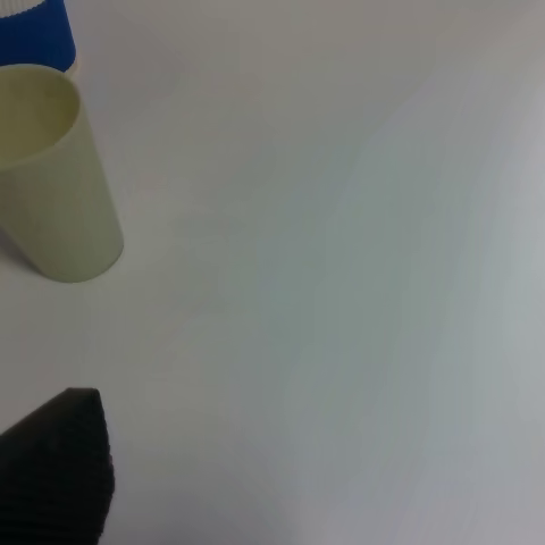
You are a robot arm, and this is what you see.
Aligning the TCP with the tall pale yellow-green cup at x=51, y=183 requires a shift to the left.
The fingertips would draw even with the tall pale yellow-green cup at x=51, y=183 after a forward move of 8.7 inches.
